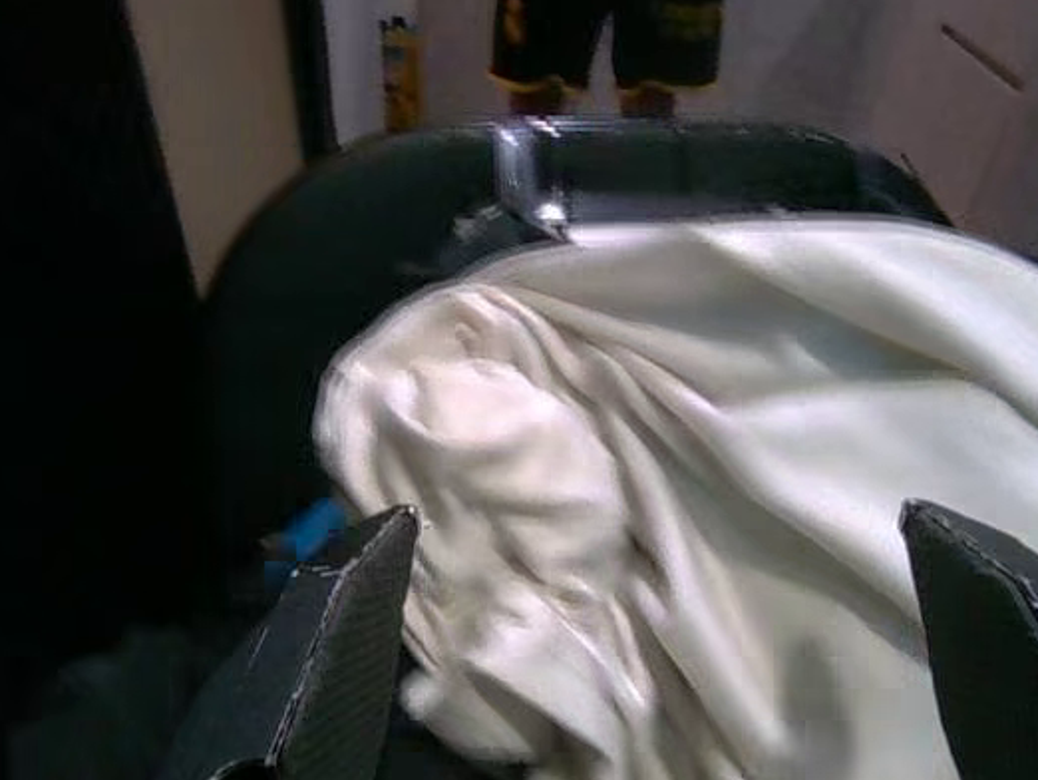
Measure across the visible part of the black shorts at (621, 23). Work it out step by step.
True span ≈ 30.9 cm
Endpoints: (496, 23), (720, 23)
Span in pixels = 720 - 496 = 224 px
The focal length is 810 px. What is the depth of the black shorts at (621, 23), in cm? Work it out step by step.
Depth = focal length × true span / span in pixels = 810 × 30.9 / 224 = 111.7 cm
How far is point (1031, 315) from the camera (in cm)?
17.2
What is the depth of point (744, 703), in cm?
17.1
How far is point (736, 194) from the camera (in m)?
0.41
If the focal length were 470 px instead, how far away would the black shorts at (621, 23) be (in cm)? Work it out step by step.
Depth = focal length × true span / span in pixels = 470 × 30.9 / 224 = 64.8 cm
